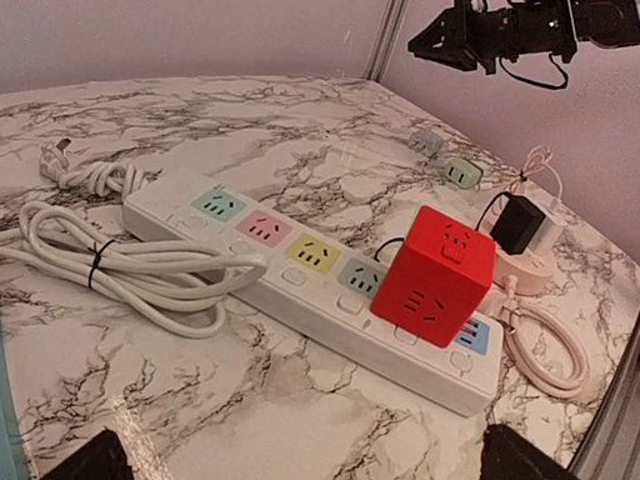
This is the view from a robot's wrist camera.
Question: If the image is cropped to the columns between its left edge and the red cube adapter at <438, 279>'s center, is the white power strip at <319, 286>'s center inside the crop?
A) no B) yes
Answer: B) yes

Question: Scanning the image like a line of English text, which would you come to first, the red cube adapter at <438, 279> or the white power strip at <319, 286>?
A) the red cube adapter B) the white power strip
Answer: B) the white power strip

